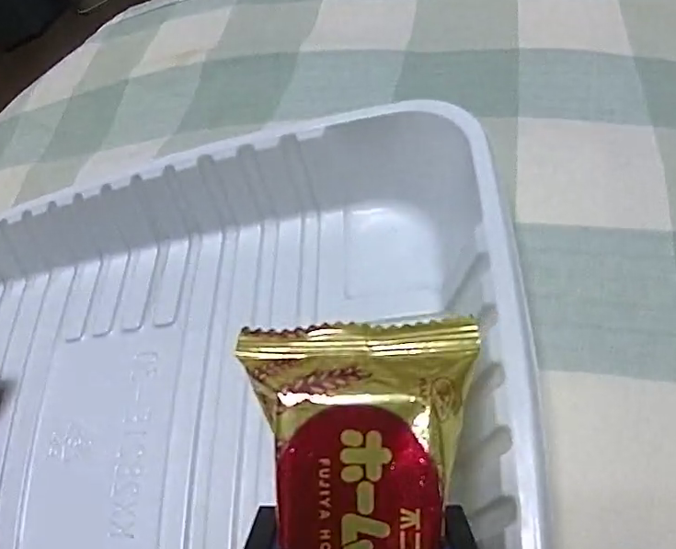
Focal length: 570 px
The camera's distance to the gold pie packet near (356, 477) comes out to 0.094 metres.
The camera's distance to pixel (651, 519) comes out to 0.113 metres.
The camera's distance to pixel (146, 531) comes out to 0.146 metres.
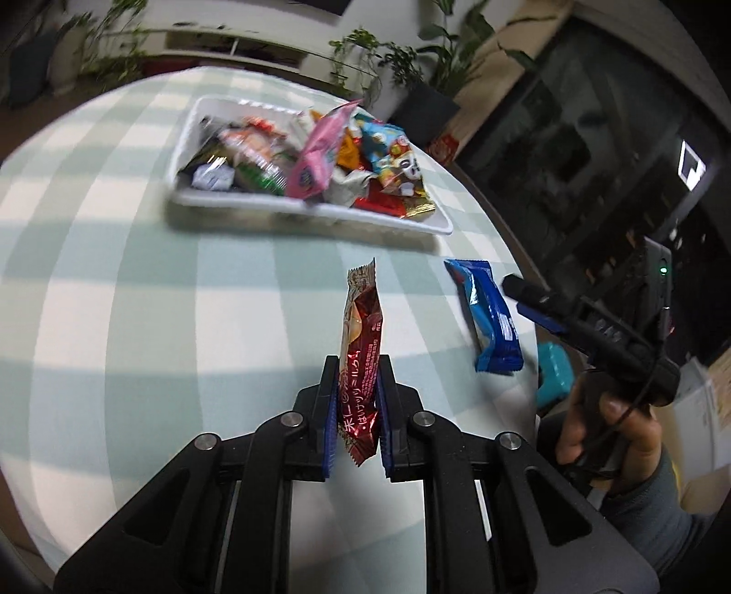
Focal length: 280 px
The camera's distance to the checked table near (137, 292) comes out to 0.123 metres.
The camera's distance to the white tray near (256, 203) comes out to 0.166 metres.
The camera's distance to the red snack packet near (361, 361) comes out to 0.101 metres.
